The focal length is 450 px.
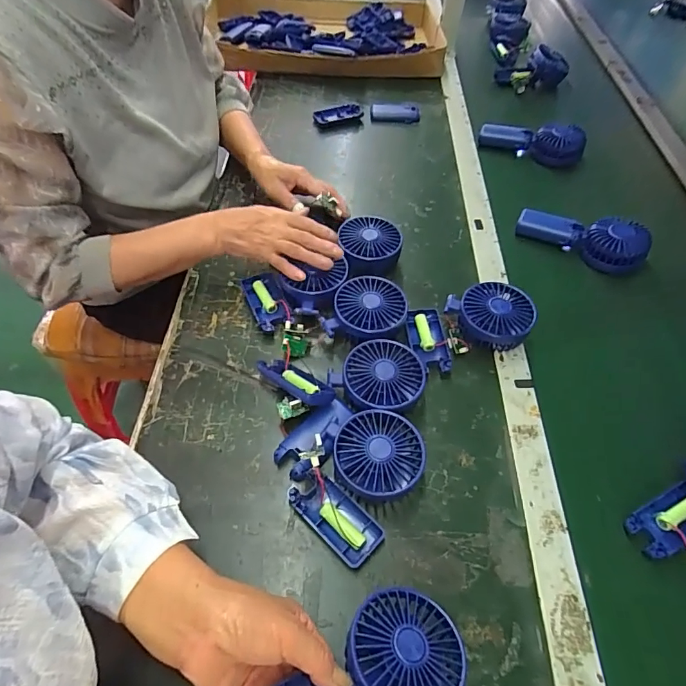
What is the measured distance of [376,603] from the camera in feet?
1.15

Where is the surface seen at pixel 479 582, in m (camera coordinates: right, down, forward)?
(0.122, 0.215, 0.396)

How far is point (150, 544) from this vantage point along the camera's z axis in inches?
12.75

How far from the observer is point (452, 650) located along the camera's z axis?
329mm

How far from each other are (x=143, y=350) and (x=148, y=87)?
0.41m

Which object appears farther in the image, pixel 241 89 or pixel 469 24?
pixel 469 24

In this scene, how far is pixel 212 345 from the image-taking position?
1.778ft

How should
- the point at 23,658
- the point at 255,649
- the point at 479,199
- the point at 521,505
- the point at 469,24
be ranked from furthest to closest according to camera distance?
the point at 469,24 → the point at 479,199 → the point at 521,505 → the point at 255,649 → the point at 23,658

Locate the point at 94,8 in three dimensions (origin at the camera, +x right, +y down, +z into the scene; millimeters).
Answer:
(-252, -340, 469)

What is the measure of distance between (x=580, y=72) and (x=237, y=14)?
0.77 m

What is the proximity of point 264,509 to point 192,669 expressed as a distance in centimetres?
15.2

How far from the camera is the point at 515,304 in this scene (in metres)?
0.54

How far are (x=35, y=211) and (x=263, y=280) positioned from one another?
254mm

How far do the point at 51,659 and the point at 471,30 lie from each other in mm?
1487

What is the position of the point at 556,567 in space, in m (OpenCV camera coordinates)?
(0.194, 0.204, 0.403)

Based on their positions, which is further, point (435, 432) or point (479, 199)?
point (479, 199)

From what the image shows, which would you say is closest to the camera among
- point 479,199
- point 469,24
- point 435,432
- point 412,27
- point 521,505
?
point 521,505

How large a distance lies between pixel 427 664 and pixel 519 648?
10.1 centimetres

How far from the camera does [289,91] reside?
922 mm

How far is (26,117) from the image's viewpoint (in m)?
0.42

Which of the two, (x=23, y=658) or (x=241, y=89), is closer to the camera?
(x=23, y=658)

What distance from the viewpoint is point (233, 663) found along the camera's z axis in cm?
30.2

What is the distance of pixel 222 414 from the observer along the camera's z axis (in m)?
0.49
